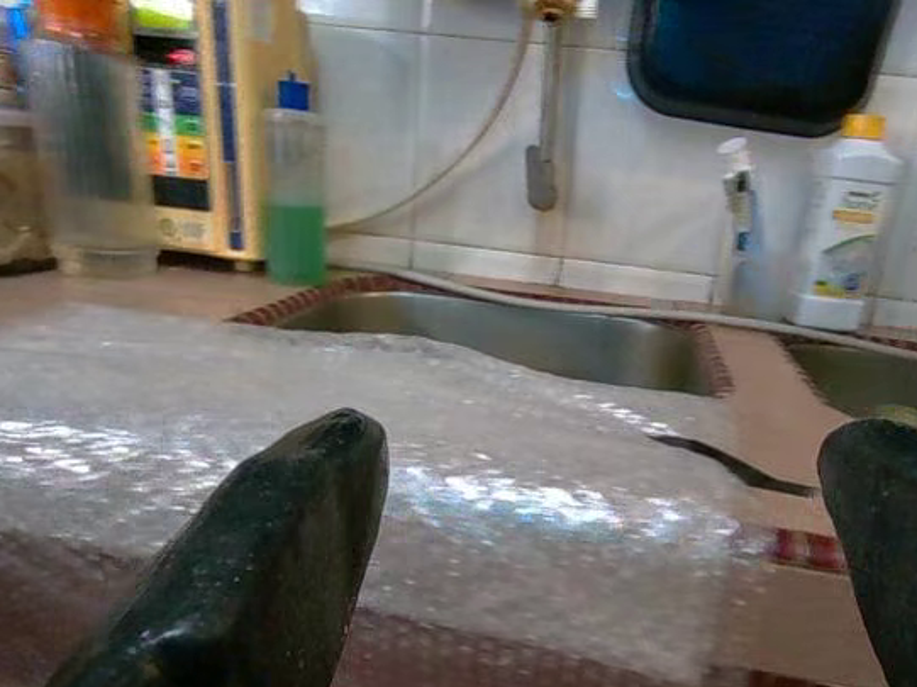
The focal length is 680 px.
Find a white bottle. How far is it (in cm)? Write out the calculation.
Location: (856, 170)
Opposite edges: (815, 325), (873, 116)
Size in the image = √((873 - 815)² + (325 - 116)²) = 217 px
Actual size ≈ 22.0 cm
Distance = focal length × actual size / size in the image = 680 × 22.0 / 217 = 68.9 cm
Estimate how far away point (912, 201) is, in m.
0.764
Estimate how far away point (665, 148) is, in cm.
78.4
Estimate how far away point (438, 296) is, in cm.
78.3
